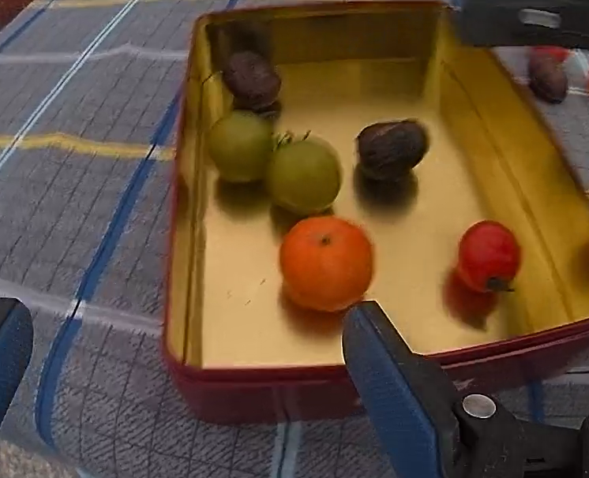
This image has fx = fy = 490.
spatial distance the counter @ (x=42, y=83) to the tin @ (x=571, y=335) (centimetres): 37.4
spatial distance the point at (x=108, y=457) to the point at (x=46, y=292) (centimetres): 8.7
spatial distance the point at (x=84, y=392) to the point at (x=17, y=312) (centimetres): 10.4
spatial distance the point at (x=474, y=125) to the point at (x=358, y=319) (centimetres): 21.7
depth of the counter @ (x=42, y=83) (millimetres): 325
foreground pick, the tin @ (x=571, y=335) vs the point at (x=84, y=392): tin @ (x=571, y=335)
